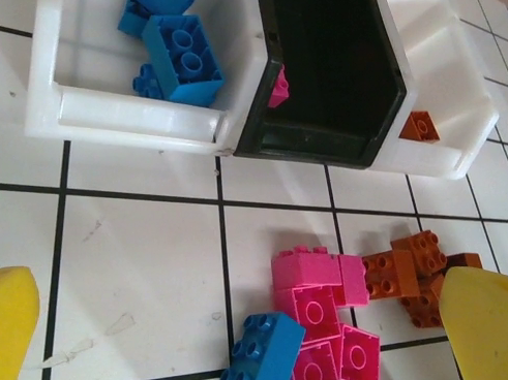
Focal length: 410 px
If the photo is cropped starting at the upper edge, would the pink brick at 297,267 be removed before the blue brick at 188,73?
Answer:
No.
Panning a tight window horizontally from the blue brick at 188,73 toward the blue lego at 265,357: is that a pan to the right or left?
Answer:
Right.
If a robot correctly reported which side of the blue brick at 188,73 the blue lego at 265,357 is on, what did it report, right or left?
Answer:
Right.
